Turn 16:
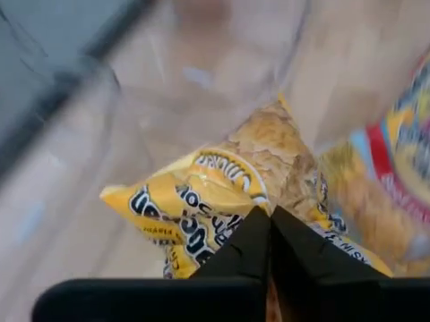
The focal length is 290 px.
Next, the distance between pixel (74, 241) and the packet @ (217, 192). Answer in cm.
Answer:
22.0cm.
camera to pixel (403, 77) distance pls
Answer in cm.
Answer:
31.6cm.
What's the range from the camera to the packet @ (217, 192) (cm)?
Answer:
11.4cm.
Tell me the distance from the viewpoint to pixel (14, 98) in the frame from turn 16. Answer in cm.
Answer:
34.7cm.
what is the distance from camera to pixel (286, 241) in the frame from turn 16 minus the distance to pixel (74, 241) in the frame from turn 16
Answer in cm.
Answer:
-20.4cm.
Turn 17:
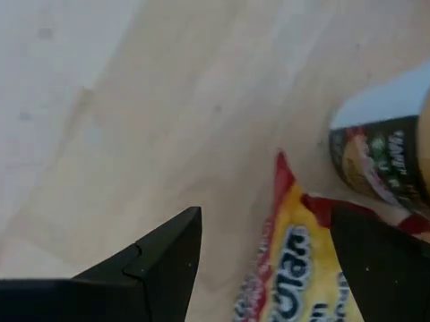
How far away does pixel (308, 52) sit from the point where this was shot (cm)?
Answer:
15.7cm.
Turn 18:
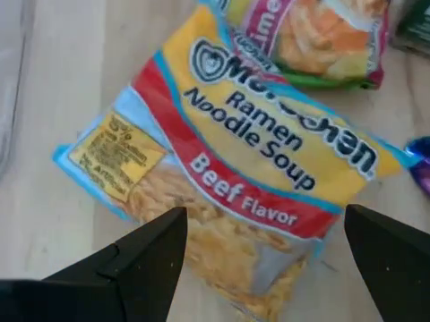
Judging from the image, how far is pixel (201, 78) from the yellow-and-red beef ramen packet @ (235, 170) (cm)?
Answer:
4.3cm.
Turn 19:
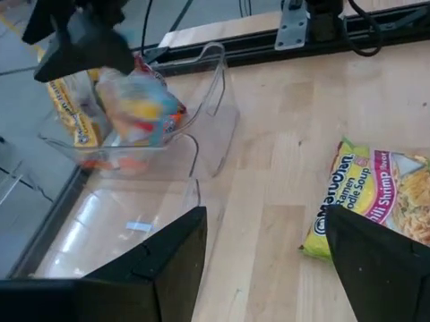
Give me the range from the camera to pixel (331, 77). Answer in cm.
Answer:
42.7cm.
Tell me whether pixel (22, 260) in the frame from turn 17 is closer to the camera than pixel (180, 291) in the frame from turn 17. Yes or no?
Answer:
No.
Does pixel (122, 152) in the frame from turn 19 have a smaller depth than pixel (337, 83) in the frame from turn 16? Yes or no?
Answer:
No.
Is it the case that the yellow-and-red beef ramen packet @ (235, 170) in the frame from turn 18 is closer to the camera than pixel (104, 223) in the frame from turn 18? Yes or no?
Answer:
Yes.
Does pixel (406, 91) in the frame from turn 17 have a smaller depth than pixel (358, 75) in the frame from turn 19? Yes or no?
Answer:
Yes.
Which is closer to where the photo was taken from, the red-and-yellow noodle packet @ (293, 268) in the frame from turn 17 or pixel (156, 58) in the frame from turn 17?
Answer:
The red-and-yellow noodle packet @ (293, 268) in the frame from turn 17.
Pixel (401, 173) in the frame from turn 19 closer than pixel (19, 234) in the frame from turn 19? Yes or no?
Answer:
Yes.
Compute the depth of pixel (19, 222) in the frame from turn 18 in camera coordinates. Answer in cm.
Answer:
17.0cm.
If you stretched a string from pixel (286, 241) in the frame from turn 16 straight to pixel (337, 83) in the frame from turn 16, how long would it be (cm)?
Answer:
30.2cm.
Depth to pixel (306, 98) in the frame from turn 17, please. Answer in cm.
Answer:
15.8cm.
